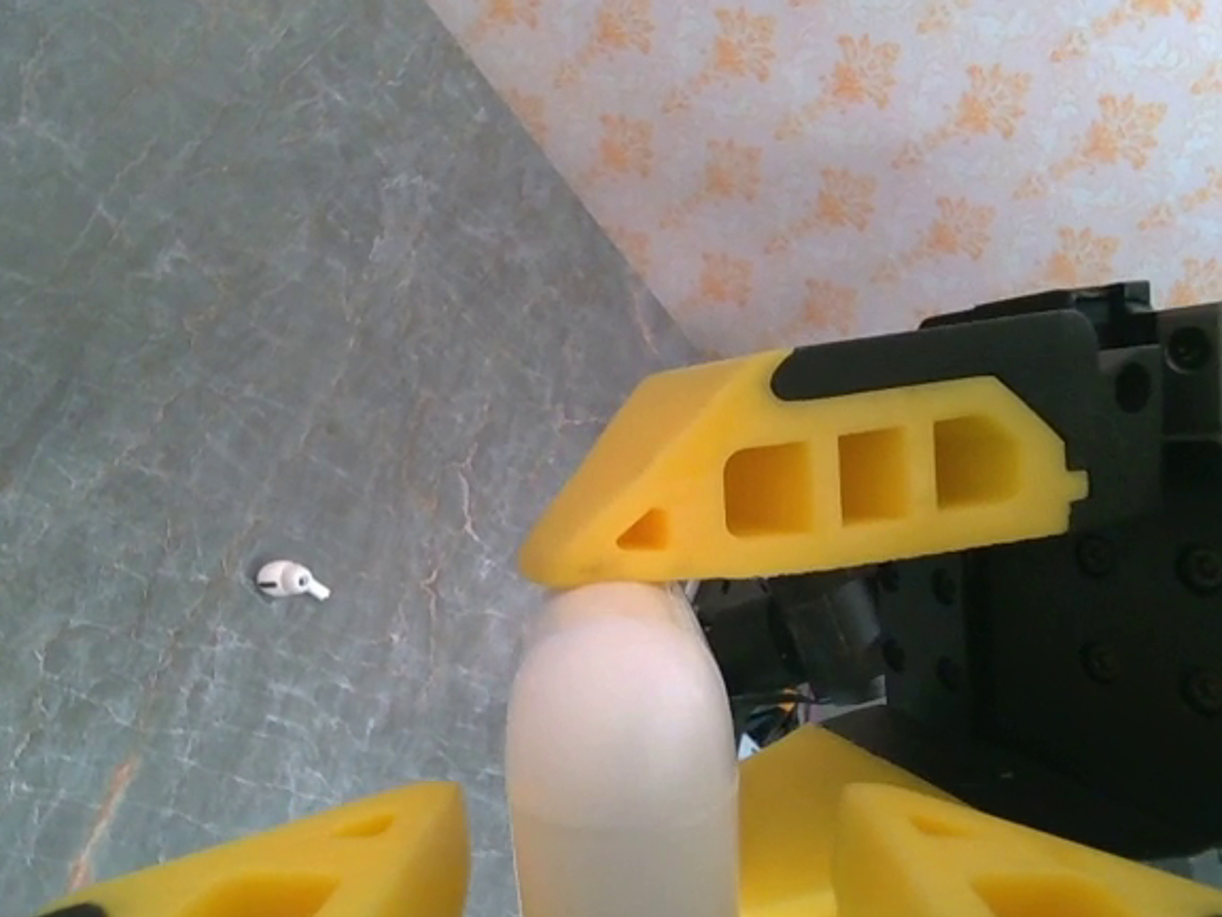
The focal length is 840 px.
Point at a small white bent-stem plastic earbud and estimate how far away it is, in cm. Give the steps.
Location: (283, 578)
Edges: (257, 578), (316, 581)
Size in the image = √((316 - 257)² + (581 - 578)²) = 59 px
Real size ≈ 2.4 cm
Distance from the camera = focal length × real size / size in the image = 840 × 2.4 / 59 = 34.2 cm
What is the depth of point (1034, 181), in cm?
62.6
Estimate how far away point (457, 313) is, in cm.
51.4
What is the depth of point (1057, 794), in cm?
12.4
